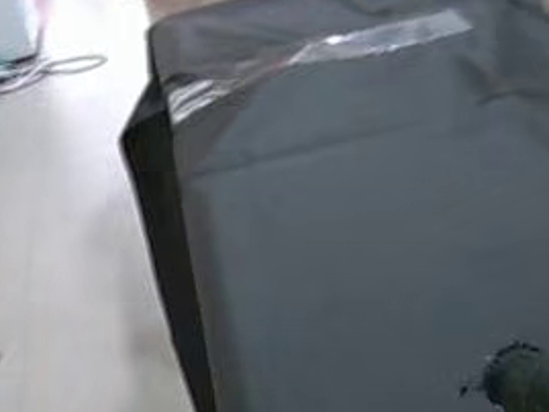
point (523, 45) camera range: 18 in
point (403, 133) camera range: 15 in
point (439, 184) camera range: 13 in
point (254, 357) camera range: 10 in
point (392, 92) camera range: 17 in
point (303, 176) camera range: 14 in
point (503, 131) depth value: 14 in
